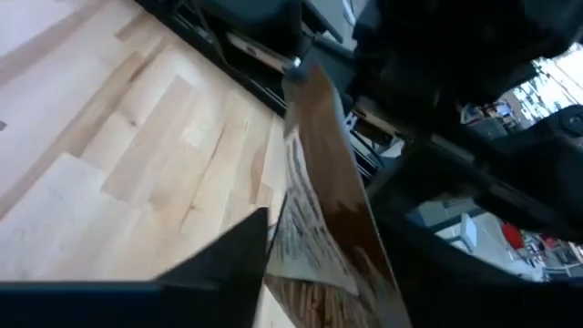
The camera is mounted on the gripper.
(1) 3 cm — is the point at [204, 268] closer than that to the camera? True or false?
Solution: False
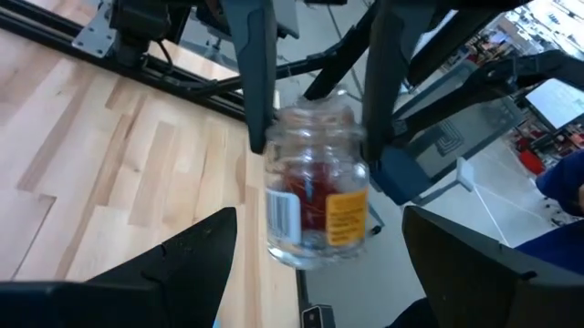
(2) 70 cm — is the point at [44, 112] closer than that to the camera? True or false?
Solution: True
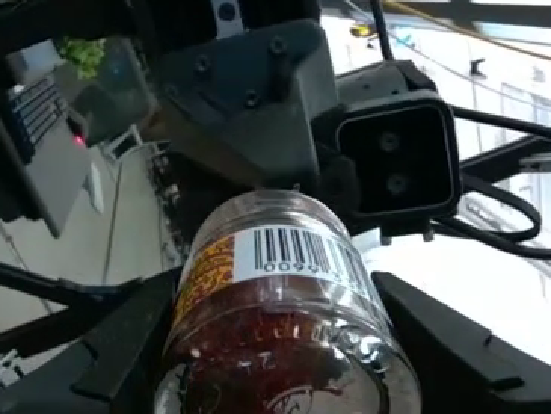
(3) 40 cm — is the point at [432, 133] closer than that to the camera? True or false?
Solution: True
